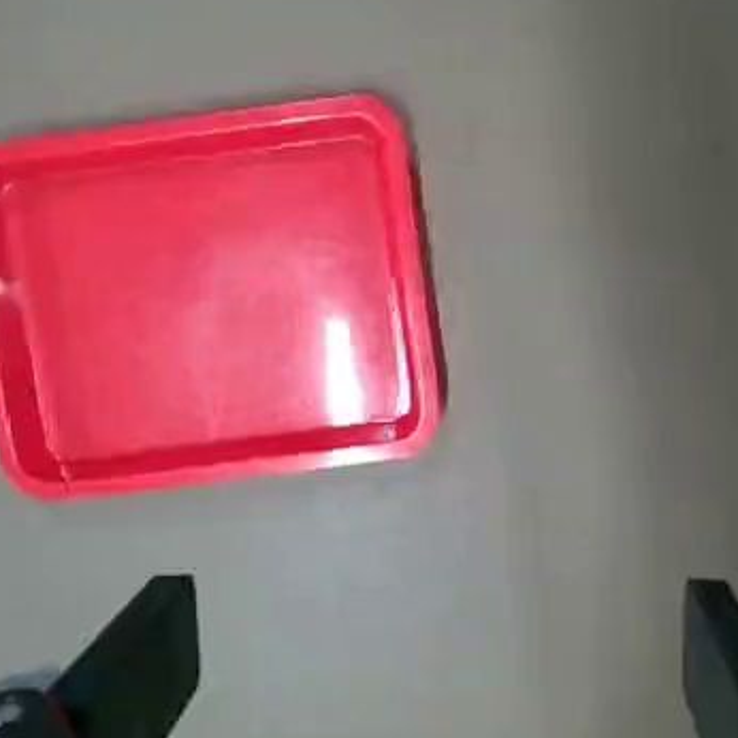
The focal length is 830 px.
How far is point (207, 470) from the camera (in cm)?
61.5
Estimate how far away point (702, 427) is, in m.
0.63
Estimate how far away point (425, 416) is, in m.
0.61
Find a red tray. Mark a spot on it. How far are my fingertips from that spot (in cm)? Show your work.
Where the fingertips would meet: pixel (446, 591), depth ~ 15.6 cm
Red tray: pixel (199, 291), depth ~ 61.8 cm
Ahead = object depth - fingertip depth = 61.8 - 15.6 = 46.2 cm
Right of the fingertips ~ -20.9 cm
Down from the fingertips ~ -7.5 cm
Distance = sqrt(ahead**2 + right**2 + down**2) = sqrt(46.2**2 + (-20.9)**2 + (-7.5)**2) = 51.3 cm
